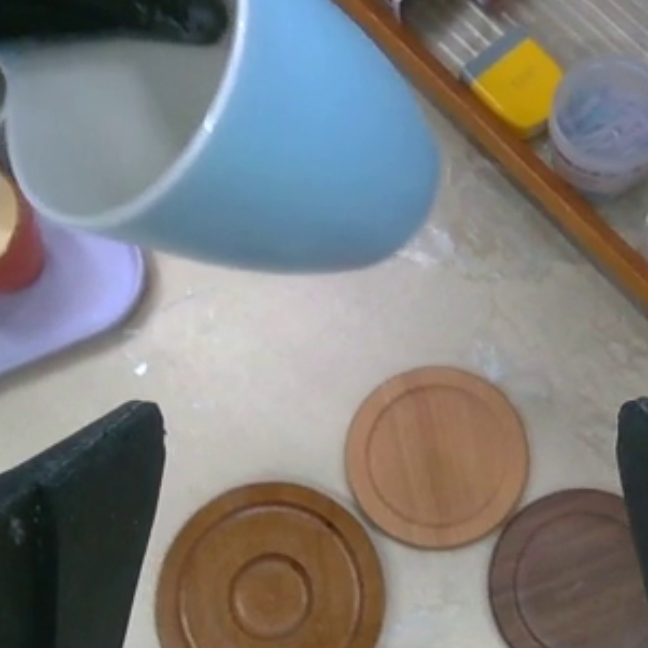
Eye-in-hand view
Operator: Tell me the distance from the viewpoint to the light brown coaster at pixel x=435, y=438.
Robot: 41.9 cm
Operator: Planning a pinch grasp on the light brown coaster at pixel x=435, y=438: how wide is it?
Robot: 8.9 cm
